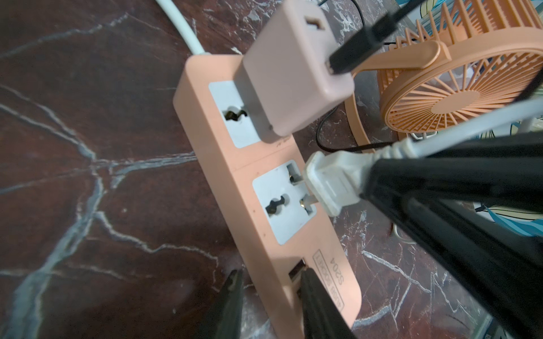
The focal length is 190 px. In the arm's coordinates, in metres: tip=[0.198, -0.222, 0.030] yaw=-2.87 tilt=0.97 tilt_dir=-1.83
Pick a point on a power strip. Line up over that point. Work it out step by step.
Power strip: pixel (232, 188)
Going straight down, the gripper lands at: (270, 276)
Gap right in the image ≈ -0.024 m
Gap up in the image ≈ 0.038 m
Image right, in the arm's axes = (cos(yaw), sin(yaw)) = (cos(-2.87), sin(-2.87)) = (-0.963, -0.268)
Image up, in the arm's axes = (-sin(yaw), cos(yaw)) = (0.268, -0.963)
Move = gap right × image right + gap up × image up = -0.024 × (-0.963, -0.268) + 0.038 × (0.268, -0.963) = (0.033, -0.030) m
Goal = tip + move = (0.198, -0.222) + (0.033, -0.030) = (0.231, -0.252) m
Distance to move = √(0.033² + (-0.030)²) = 0.045 m
Lined up before the move (within 0.02 m)? 0.045 ≥ 0.02, so no
